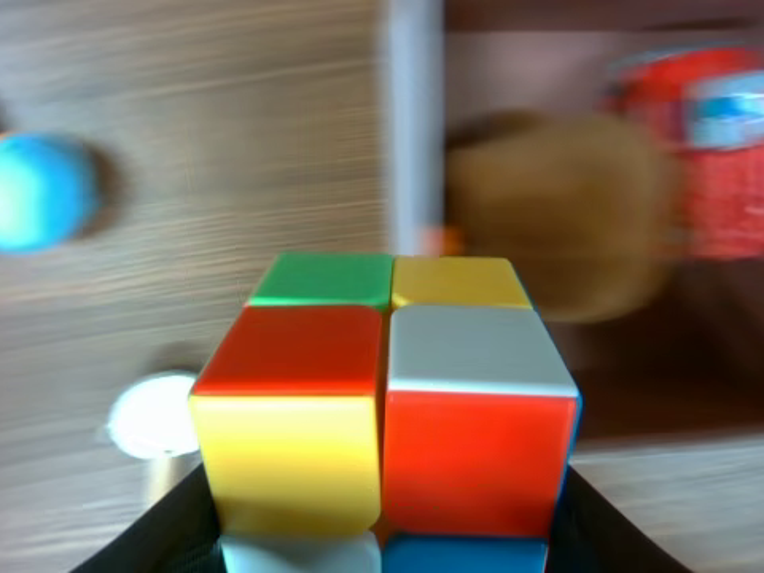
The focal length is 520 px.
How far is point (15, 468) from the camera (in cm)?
28.7
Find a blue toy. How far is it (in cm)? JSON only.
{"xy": [0, 188], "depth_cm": 20.9}
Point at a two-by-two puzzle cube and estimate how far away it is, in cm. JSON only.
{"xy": [385, 395], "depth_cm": 7.0}
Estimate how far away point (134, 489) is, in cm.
29.7
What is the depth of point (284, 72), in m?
0.254
